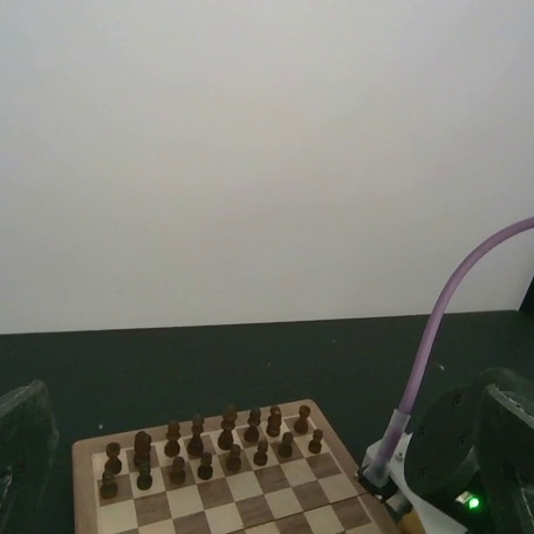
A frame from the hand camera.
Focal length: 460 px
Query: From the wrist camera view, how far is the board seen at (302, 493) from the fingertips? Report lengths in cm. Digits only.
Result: 42.1
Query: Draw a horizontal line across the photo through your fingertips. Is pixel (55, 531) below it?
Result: yes
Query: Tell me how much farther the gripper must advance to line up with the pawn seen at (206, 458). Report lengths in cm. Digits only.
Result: 25.4
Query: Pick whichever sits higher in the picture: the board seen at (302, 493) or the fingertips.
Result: the fingertips
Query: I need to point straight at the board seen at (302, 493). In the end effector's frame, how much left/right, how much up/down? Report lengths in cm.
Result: right: 3.5 / down: 34.4
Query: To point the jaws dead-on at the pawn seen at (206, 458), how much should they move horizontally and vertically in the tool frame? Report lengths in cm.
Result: left: 6.2 / down: 31.0
